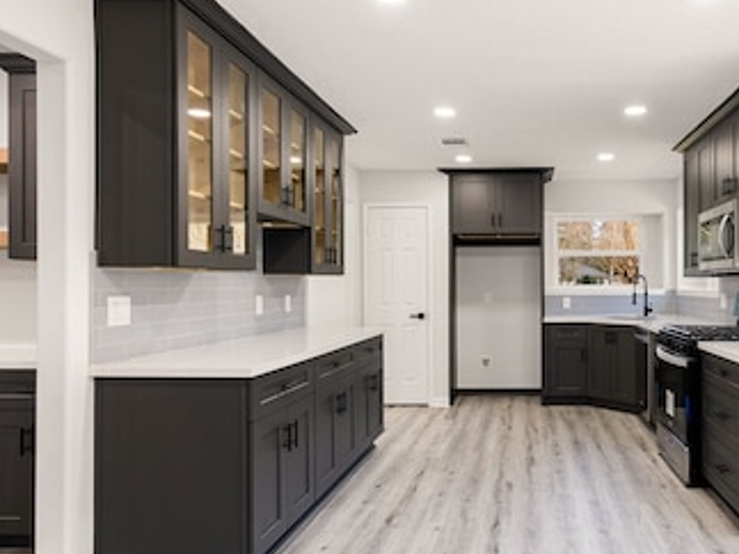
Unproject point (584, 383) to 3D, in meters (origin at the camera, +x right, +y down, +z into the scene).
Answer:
(2.24, 1.10, 6.01)

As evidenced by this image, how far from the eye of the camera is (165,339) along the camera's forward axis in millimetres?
3276

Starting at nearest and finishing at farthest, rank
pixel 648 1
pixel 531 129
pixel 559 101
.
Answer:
pixel 648 1 → pixel 559 101 → pixel 531 129

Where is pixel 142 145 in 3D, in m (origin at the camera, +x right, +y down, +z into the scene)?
(-0.86, -0.53, 2.80)

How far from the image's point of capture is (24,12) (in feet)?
8.43

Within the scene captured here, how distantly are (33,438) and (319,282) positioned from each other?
101 inches

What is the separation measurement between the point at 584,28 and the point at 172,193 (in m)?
1.96

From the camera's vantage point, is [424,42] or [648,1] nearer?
[648,1]

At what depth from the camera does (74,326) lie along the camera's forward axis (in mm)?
2726

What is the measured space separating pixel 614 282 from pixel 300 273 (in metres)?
3.73

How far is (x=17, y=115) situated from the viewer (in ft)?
11.2

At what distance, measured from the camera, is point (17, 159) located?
343 cm

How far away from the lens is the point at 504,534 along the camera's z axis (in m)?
3.02

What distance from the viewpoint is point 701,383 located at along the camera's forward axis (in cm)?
340

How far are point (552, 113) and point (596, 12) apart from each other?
157 cm

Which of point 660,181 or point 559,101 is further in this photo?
point 660,181

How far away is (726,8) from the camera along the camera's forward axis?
243 cm

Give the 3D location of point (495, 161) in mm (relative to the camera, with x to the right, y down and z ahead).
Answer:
(1245, -1109, 5817)

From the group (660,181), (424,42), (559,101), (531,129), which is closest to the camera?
(424,42)

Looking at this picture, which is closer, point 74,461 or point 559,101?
point 74,461

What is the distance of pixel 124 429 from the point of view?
110 inches

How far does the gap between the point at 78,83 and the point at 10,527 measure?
2044 mm

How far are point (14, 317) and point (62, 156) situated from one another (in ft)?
4.83
